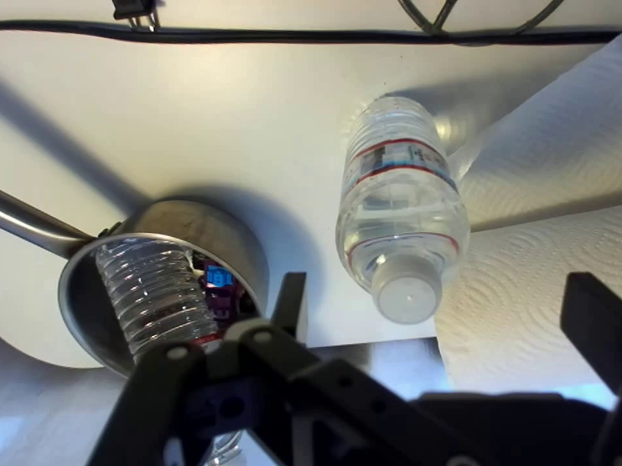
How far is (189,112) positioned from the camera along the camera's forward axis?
0.361 metres

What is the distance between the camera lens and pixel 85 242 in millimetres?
345

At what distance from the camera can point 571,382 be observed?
321 mm

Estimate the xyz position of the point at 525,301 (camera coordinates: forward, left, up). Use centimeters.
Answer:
(30.7, -14.3, -4.6)

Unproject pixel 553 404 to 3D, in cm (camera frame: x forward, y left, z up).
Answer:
(9.1, -4.8, -3.4)

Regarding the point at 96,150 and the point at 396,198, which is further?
the point at 96,150

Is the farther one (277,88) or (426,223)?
(277,88)

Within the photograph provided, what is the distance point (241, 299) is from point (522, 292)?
8.57 inches

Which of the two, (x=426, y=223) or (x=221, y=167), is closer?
(x=426, y=223)

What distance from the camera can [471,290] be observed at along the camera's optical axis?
32.3cm

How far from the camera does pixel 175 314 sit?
36.1 centimetres

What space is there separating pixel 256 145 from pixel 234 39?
0.076 m

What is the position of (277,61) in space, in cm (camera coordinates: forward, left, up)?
(33.2, 2.3, 11.9)

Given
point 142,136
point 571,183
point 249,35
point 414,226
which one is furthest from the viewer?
point 142,136

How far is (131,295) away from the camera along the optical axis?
1.190 feet

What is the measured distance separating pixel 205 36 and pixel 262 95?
53mm

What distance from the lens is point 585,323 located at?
140 mm

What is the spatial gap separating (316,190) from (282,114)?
2.60 inches

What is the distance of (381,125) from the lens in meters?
0.277

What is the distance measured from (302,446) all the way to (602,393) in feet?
1.239

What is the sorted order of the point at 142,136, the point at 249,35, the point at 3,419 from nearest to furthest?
the point at 249,35, the point at 142,136, the point at 3,419

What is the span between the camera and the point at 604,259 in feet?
0.970

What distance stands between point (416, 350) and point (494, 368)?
139 mm
